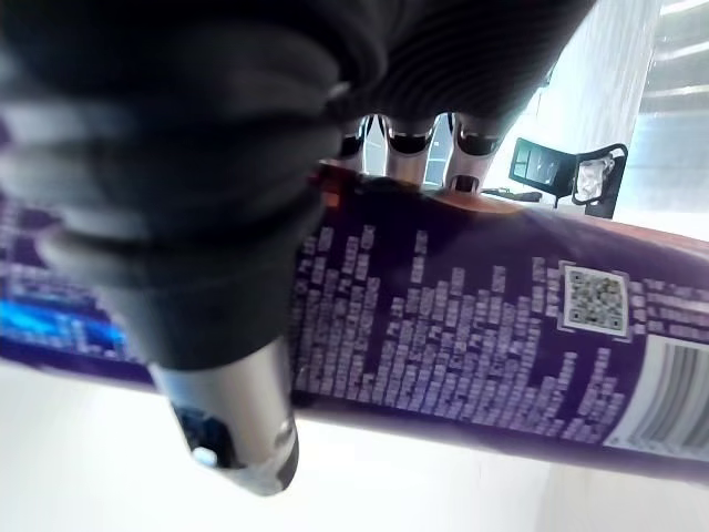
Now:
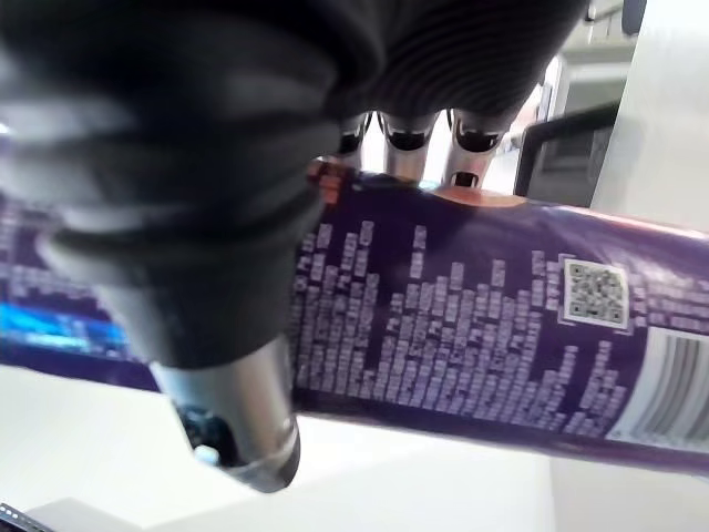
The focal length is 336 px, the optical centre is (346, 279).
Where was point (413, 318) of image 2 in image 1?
moved
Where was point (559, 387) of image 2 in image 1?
moved
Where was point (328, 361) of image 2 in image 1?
moved
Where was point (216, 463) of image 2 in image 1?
on the gripper
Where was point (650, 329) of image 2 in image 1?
moved
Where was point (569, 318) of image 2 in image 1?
moved
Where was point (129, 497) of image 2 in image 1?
out of view
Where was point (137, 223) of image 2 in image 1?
on the gripper
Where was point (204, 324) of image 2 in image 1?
on the gripper
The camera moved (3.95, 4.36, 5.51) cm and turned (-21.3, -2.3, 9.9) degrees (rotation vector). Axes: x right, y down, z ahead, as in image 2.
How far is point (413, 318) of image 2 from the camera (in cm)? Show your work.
Match in image 1: it moved, so can't triangulate
Depth by eye ≈ 8.3 cm
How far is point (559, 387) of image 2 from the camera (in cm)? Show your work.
Match in image 1: it moved, so can't triangulate
Depth by eye ≈ 8.5 cm
